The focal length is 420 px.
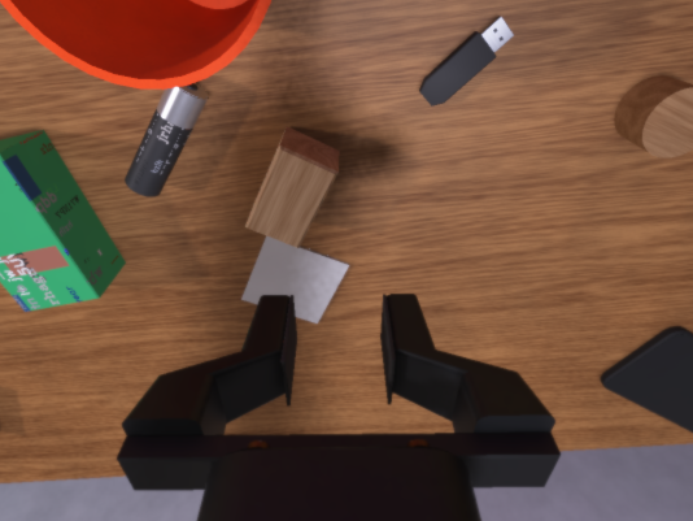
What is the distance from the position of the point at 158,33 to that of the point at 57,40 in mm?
45

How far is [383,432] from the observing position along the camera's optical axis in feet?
1.357

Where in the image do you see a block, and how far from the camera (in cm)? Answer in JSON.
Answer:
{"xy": [293, 187], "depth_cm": 22.7}

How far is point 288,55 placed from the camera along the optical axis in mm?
219

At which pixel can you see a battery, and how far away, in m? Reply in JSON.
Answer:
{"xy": [165, 138], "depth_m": 0.224}

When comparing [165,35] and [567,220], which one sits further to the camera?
[567,220]

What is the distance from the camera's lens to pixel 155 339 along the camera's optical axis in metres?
0.341

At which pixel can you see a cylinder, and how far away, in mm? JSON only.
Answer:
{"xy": [667, 116], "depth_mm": 213}

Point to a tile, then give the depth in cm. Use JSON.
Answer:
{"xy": [295, 277], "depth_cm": 30.2}

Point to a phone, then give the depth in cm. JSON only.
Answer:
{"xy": [687, 383], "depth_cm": 36.1}

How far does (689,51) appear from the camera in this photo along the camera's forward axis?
0.722 feet

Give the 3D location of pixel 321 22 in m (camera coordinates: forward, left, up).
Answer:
(0.210, 0.013, 0.122)

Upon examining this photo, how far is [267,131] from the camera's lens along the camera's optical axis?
0.798 feet

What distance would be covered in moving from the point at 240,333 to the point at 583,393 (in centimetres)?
30.1

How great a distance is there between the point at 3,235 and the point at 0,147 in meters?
0.050

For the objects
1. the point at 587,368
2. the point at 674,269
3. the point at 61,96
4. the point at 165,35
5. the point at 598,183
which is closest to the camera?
the point at 165,35

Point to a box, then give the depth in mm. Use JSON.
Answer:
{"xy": [26, 220], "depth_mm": 231}

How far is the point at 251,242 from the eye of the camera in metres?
0.288

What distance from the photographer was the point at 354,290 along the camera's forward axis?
12.30 inches

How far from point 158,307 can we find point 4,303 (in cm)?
11.7

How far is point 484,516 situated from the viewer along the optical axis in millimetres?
567

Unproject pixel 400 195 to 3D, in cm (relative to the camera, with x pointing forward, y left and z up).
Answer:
(26.8, -3.4, 4.1)
